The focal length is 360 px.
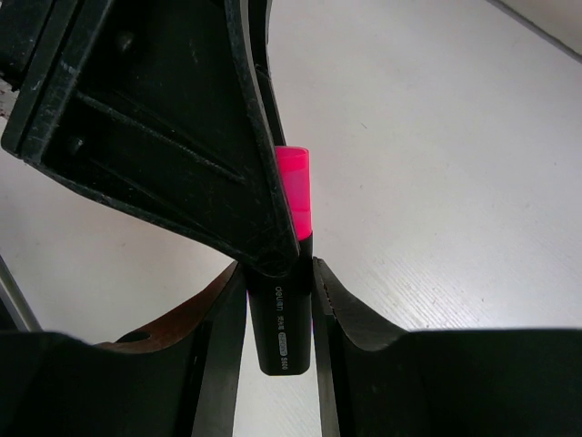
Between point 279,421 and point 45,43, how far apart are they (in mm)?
342

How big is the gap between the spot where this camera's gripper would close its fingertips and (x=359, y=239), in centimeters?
25.2

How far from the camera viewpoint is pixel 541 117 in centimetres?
43.0

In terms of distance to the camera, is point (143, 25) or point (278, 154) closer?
point (143, 25)

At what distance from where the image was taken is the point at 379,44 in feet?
1.567

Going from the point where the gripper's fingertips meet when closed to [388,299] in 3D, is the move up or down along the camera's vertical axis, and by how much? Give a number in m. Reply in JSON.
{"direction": "down", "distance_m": 0.060}

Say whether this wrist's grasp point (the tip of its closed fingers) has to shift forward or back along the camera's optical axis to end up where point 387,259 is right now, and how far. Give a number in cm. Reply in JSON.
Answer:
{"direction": "forward", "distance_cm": 23.1}

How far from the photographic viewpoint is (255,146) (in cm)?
10.4

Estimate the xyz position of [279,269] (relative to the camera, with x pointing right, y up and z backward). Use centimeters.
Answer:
(-0.4, -1.6, -12.1)

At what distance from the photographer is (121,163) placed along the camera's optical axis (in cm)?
10.3

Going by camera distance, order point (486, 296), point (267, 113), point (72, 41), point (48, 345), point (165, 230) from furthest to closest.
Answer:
point (165, 230) > point (486, 296) > point (267, 113) > point (72, 41) > point (48, 345)

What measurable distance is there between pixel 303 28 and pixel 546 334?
1.758 ft

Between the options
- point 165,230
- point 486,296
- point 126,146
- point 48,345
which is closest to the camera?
point 48,345

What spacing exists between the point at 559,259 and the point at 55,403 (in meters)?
0.455

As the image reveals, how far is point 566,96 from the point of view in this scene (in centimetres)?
43.8

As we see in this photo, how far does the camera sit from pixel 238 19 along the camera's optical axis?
0.282 feet

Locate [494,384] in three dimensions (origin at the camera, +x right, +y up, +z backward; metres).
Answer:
(0.017, -0.014, -0.030)

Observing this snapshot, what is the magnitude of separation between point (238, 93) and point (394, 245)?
1.044 feet

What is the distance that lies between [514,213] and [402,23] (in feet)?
0.968

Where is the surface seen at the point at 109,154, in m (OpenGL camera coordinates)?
(-0.052, 0.019, -0.102)

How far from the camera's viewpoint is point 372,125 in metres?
0.436

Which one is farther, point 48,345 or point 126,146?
point 126,146

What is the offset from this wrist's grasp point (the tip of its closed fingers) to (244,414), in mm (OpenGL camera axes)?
(-41, -163, -188)

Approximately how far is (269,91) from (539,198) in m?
0.379

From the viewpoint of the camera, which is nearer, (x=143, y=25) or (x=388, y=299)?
(x=143, y=25)

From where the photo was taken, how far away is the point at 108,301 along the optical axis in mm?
378

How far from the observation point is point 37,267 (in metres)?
0.394
